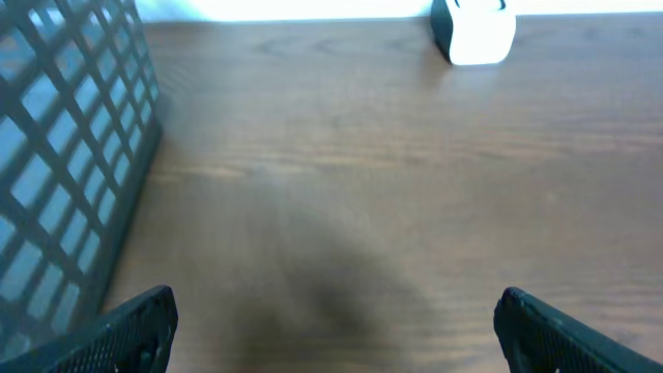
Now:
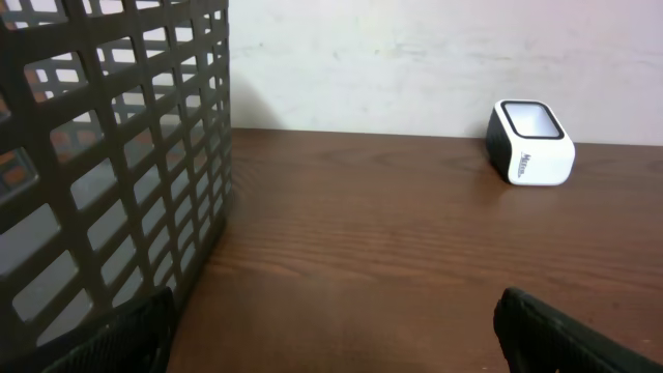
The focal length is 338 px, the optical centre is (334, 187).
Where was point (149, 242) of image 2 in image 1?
[66, 159]
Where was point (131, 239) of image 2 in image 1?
[40, 158]
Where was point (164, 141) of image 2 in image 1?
[47, 46]
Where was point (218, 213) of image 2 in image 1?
[148, 121]
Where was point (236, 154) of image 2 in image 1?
[162, 54]
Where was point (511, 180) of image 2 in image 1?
[452, 60]
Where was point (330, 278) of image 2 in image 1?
[276, 174]
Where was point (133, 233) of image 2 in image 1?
[40, 152]
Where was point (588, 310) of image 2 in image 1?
[509, 176]
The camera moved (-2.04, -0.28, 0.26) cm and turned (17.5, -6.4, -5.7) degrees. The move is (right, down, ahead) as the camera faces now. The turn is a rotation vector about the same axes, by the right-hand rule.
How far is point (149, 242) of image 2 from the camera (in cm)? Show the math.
In image 1: (66, 159)
Lens distortion: small
Without the rotation = (66, 159) rotated by (-17.5, 6.4, 5.7) degrees = (119, 238)
Disparity in x = 119 − 149 = -30 px
Pixels from centre = 119 − 334 = -215 px
Depth = (focal length × move right − pixels from centre × move ahead) ÷ disparity = (338 × (-2.04) − (-215) × 0.26) ÷ (-30) = (-689.52 − (-55.9)) ÷ (-30) = -633.62 ÷ (-30) = 21.1 cm
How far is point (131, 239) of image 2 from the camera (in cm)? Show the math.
In image 1: (40, 158)
Lens distortion: small
Without the rotation = (40, 158) rotated by (-17.5, 6.4, 5.7) degrees = (98, 235)
Disparity in x = 98 − 131 = -33 px
Pixels from centre = 98 − 334 = -236 px
Depth = (focal length × move right − pixels from centre × move ahead) ÷ disparity = (338 × (-2.04) − (-236) × 0.26) ÷ (-33) = (-689.52 − (-61.36)) ÷ (-33) = -628.16 ÷ (-33) = 19.0 cm
